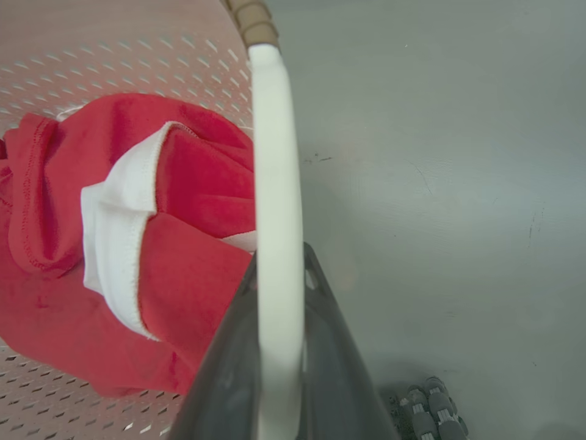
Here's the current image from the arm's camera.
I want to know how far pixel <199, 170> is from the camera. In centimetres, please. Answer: 16.0 cm
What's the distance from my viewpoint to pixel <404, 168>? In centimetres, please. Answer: 34.1 cm
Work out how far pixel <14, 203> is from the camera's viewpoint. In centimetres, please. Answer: 17.0 cm
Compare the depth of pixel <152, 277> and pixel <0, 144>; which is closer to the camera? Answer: pixel <152, 277>
